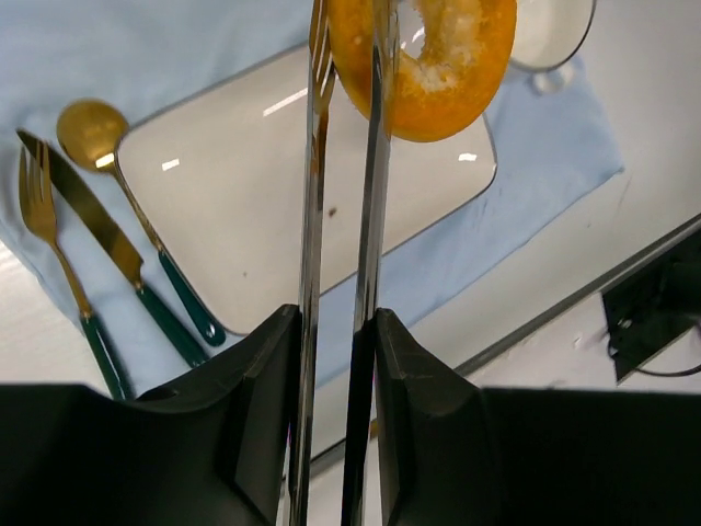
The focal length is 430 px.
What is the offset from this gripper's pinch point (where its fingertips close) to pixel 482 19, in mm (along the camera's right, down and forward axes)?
(63, -123, 33)

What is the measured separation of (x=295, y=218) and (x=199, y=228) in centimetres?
6.6

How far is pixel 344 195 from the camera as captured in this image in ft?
1.05

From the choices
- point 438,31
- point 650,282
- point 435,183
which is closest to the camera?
point 438,31

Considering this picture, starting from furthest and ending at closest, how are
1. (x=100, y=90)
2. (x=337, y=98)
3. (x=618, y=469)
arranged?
1. (x=337, y=98)
2. (x=100, y=90)
3. (x=618, y=469)

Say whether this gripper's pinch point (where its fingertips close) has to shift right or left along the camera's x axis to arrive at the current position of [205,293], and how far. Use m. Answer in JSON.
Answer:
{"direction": "left", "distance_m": 0.090}

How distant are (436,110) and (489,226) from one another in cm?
21.2

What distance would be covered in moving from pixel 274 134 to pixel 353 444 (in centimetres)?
21.9

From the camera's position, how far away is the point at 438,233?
36.1 centimetres

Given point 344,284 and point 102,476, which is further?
point 344,284

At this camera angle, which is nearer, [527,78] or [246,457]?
[246,457]

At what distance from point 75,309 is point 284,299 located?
13.6cm

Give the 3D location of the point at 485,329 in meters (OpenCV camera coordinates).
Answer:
(0.129, 0.059, 0.410)

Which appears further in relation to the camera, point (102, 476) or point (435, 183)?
point (435, 183)

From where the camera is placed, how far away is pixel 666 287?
47.1 centimetres

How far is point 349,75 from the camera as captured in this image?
0.18m

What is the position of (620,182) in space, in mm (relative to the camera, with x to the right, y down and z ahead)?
(276, -87, 436)

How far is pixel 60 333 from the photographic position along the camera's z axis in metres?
0.28

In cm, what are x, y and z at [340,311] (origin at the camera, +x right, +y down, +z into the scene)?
(-0.8, 3.6, 34.5)

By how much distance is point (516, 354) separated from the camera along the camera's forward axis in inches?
16.71

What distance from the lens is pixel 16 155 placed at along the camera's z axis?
252 millimetres

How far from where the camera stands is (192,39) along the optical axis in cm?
27.4

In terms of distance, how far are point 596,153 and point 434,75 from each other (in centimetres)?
29.7

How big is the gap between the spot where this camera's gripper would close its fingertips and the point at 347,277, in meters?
0.17

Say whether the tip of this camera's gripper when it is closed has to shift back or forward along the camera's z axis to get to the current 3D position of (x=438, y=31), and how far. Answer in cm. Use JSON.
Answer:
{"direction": "forward", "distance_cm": 3.5}

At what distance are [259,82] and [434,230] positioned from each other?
0.18 meters

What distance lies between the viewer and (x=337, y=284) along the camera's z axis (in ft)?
1.04
